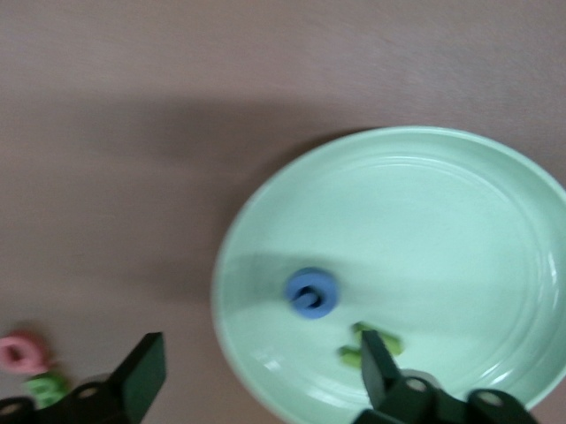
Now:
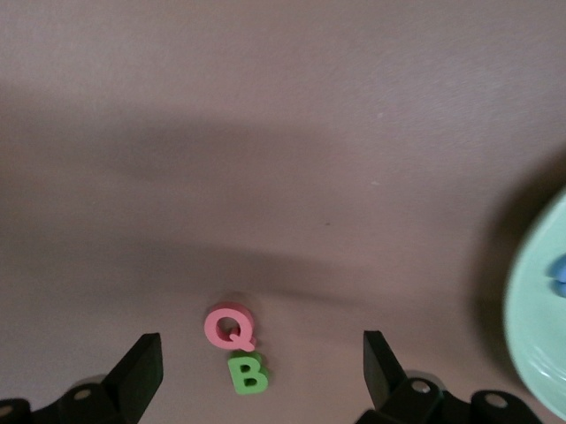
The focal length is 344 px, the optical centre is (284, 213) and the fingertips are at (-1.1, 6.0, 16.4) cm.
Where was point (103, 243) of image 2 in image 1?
out of view
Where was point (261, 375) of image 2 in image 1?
[59, 394]
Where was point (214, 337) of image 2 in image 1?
[7, 363]
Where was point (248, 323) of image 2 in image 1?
[36, 348]
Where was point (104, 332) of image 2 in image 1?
out of view
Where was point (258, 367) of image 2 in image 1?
[56, 387]
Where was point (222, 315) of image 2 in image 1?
[8, 343]
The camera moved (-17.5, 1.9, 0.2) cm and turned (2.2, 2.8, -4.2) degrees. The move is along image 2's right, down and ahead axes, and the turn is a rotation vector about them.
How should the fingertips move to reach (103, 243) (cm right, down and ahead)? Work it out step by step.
In image 1: out of view, so can't triangulate
Estimated depth ≈ 23.0 cm
Right of the camera = (x - centre x) × depth / focal length = (103 - 284) × 23.0 / 344 = -12.1 cm
Down from the camera = (y - centre y) × depth / focal length = (243 - 213) × 23.0 / 344 = 2.0 cm
From the fingertips = (right, down, depth) - fingertips = (-12.1, 2.0, 23.0) - (-1.1, 6.0, 16.4) = (-11.0, -4.0, 6.6) cm
If I closed now, would that point be between the fingertips? no
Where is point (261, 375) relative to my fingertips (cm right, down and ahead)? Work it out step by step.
In image 1: (59, 394)
Lens distortion: small
Without the rotation = (59, 394) rotated by (-2.2, -2.8, 4.2) degrees = (15, 399)
Shift in x = 15 - 261 = -246 px
Pixels from centre = 15 - 284 = -269 px
Depth = (focal length × move right - pixels from centre × move ahead) / shift = (344 × (-17.5) - (-269) × 0.2) / (-246) = (-6020 - (-53.8)) / (-246) = -5966.2 / (-246) = 24.3 cm
Right of the camera ≈ -1.7 cm
Down from the camera ≈ 11.6 cm
From the fingertips = (right, down, depth) - fingertips = (-1.7, 11.6, 24.3) - (-1.1, 6.0, 16.4) = (-0.6, 5.6, 7.9) cm
If I closed now, would that point be between the fingertips? no
